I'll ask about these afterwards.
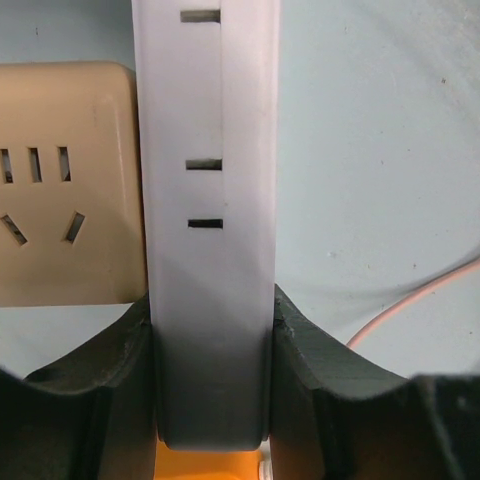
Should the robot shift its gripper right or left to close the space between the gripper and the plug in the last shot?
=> left
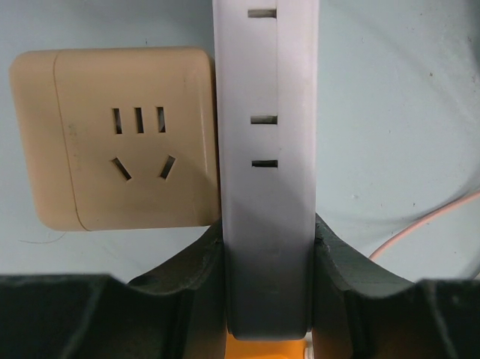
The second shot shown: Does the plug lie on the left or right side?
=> left
